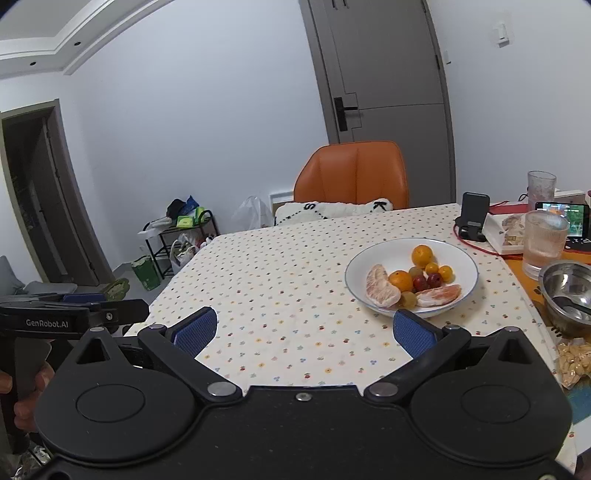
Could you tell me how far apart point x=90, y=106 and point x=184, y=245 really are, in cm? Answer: 176
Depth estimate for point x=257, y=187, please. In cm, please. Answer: 201
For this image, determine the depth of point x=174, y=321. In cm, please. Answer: 45
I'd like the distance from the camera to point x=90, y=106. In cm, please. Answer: 180
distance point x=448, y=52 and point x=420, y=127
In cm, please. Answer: 59
